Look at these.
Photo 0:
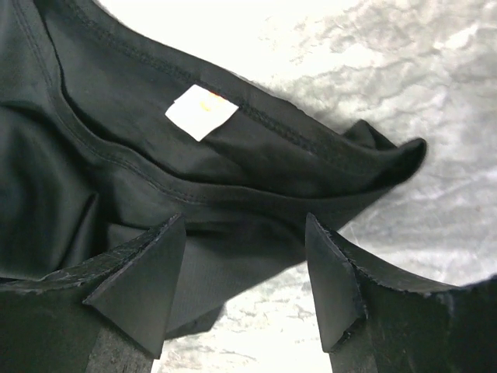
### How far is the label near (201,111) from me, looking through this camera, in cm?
About 15.1 cm

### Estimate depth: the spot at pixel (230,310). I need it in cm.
About 20.2 cm

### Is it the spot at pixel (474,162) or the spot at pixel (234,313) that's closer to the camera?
The spot at pixel (474,162)

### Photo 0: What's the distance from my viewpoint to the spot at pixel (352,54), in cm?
About 14.4 cm

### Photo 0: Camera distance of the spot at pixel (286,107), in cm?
About 14.1 cm

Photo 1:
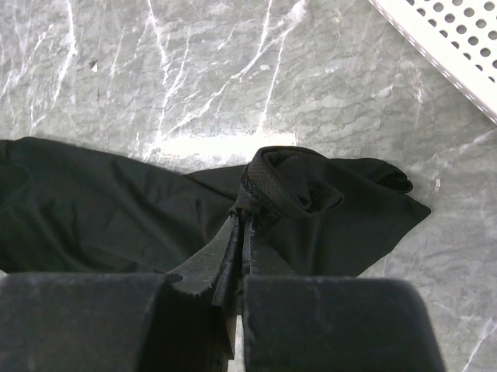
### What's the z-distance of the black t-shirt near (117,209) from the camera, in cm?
About 33.4 cm

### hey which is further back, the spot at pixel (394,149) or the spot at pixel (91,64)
The spot at pixel (91,64)

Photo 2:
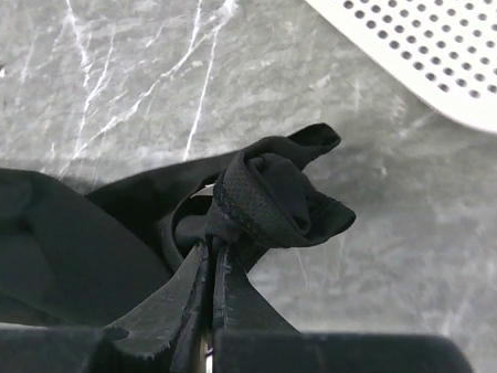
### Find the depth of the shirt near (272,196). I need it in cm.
About 14.8 cm

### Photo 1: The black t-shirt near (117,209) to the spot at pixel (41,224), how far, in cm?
About 11.1 cm

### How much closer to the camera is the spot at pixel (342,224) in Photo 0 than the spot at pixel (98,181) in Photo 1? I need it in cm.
17.7 cm

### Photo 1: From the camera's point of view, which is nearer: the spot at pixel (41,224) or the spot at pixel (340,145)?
The spot at pixel (340,145)

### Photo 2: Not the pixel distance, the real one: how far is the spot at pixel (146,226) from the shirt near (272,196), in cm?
About 20.4 cm

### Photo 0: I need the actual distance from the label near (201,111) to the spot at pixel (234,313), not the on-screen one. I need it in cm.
About 13.2 cm

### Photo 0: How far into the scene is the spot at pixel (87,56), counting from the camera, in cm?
About 16.4 cm

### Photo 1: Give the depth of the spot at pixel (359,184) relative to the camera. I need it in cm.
About 24.2 cm

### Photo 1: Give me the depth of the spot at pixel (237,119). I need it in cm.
About 28.8 cm

